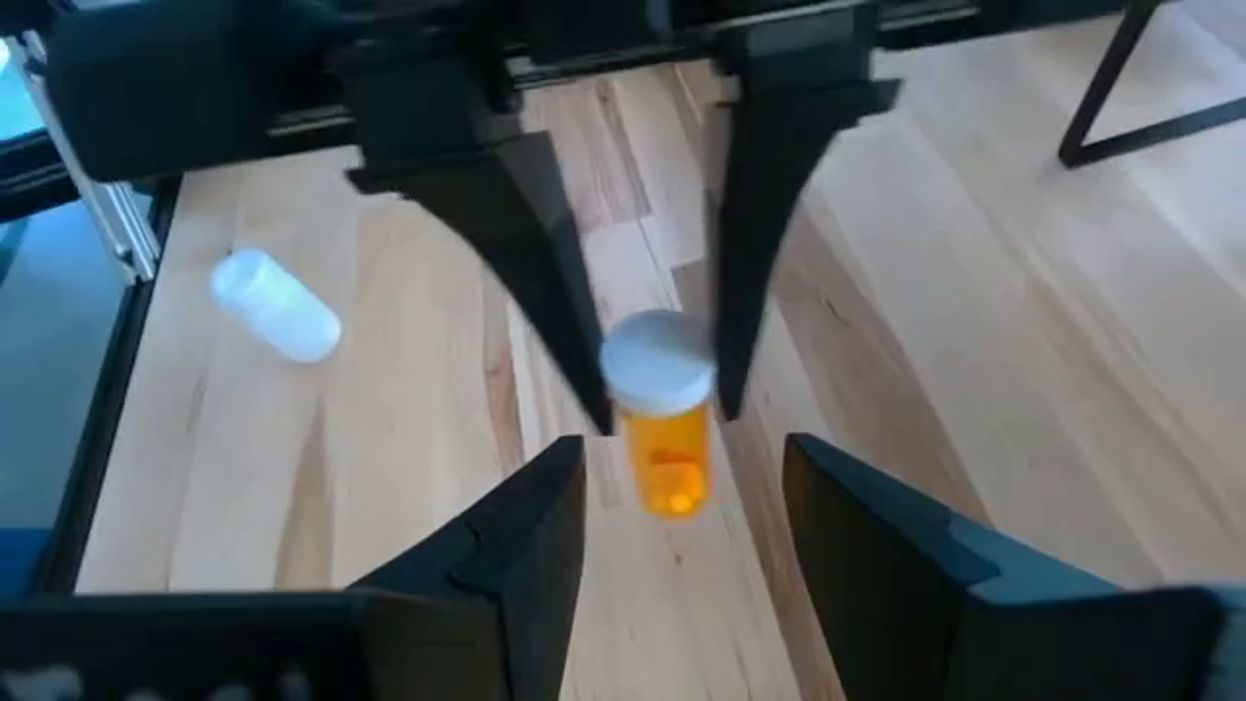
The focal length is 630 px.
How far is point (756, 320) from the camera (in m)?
0.14
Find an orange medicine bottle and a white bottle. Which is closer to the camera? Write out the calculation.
Orange medicine bottle: pixel (655, 349), depth ~ 13.1 cm
White bottle: pixel (261, 293), depth ~ 29.6 cm
Compare the depths: 13.1 < 29.6
Answer: orange medicine bottle
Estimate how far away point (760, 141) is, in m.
0.12
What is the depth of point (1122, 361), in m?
0.26
